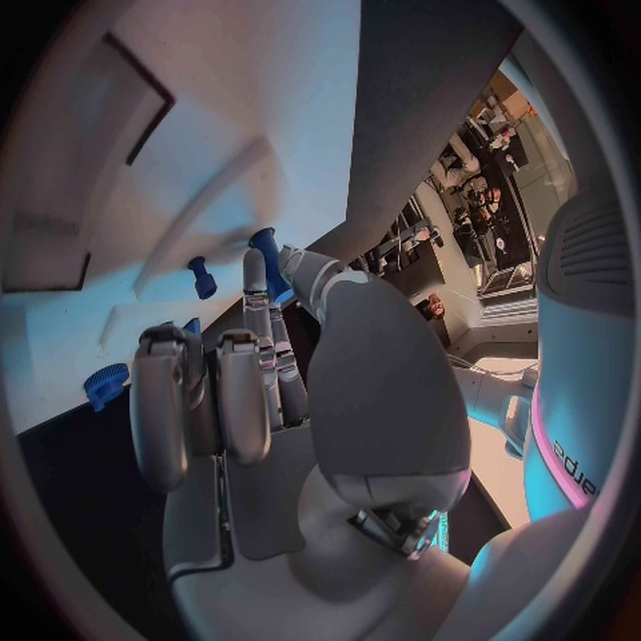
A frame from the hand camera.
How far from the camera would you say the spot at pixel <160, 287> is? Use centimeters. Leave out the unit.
9
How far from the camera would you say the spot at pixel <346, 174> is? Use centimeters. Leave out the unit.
13
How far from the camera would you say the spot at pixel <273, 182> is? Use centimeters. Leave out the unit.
9
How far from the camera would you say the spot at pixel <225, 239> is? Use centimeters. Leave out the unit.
10
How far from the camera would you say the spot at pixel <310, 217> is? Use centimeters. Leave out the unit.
16
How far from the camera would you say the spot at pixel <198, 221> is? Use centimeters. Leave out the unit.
7
